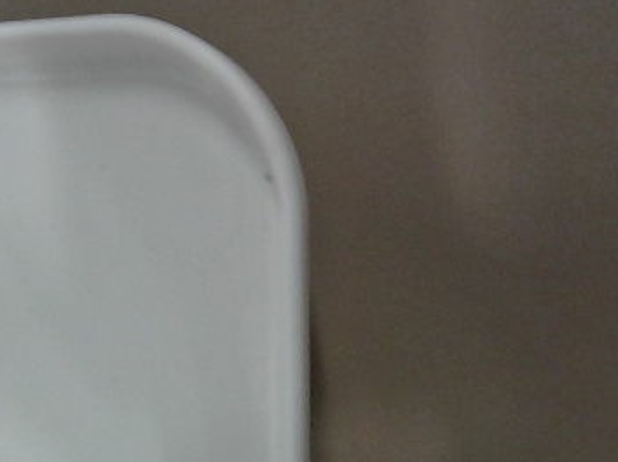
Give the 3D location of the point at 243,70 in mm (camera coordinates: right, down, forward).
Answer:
(-16, -40, 202)

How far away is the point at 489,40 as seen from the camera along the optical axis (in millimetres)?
185

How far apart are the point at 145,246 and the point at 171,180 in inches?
0.66

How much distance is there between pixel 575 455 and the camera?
19.2 centimetres

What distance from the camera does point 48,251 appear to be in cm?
18.8

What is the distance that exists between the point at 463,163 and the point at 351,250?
0.03m

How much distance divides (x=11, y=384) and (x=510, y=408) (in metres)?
0.12

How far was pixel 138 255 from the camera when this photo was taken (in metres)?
0.18

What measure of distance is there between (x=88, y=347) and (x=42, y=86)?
0.06m

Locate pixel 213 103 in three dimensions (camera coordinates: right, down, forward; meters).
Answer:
(-0.021, -0.028, 0.179)

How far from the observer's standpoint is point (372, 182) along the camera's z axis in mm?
196

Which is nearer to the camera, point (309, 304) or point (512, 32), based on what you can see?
point (512, 32)

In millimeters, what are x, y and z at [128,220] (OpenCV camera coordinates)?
(-42, -2, 185)

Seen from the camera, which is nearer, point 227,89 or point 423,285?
point 227,89

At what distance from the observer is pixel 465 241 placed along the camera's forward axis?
0.631 ft

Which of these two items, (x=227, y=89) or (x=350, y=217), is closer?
(x=227, y=89)

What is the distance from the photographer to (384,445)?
206 mm

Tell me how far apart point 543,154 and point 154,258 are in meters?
0.09

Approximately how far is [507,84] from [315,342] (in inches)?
3.04

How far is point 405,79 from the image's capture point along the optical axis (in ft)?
0.63

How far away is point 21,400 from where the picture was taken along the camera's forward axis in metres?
0.19
